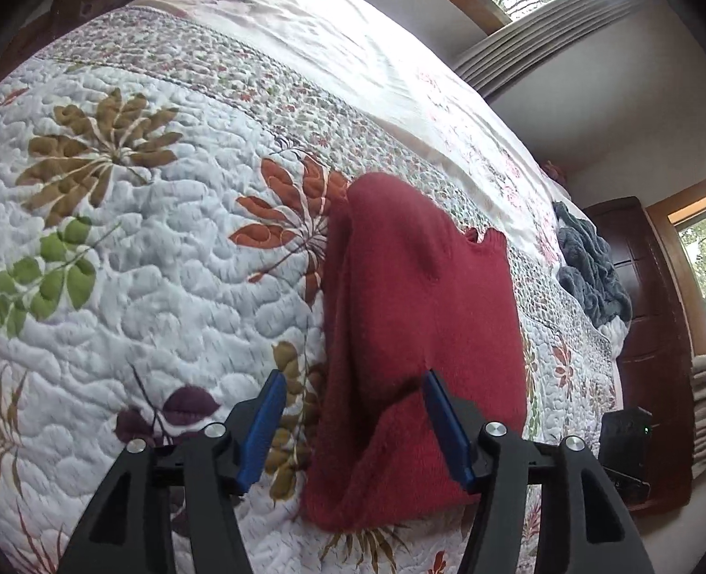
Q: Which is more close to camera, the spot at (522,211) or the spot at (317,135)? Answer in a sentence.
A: That would be the spot at (317,135).
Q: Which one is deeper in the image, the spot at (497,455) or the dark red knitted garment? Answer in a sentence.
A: I think the dark red knitted garment.
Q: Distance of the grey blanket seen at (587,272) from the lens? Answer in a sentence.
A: That's 80.9 centimeters.
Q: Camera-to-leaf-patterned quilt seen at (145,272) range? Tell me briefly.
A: 12.7 centimeters, roughly.
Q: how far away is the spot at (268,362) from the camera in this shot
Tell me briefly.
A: 15.7 centimeters or so.
